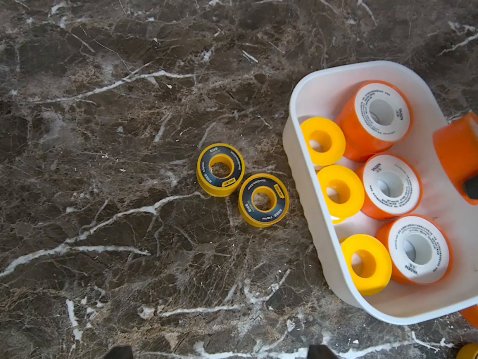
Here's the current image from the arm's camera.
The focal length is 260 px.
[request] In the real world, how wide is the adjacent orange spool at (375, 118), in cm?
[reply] Looks like 7.8cm.
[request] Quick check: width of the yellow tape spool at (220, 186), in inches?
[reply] Just about 2.1in.
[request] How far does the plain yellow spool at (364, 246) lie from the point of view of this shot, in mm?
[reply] The plain yellow spool at (364, 246) sits about 274mm away.
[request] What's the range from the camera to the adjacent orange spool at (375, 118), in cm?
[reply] Around 30.4cm.
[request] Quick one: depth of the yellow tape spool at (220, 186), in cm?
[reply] It's 29.0cm away.
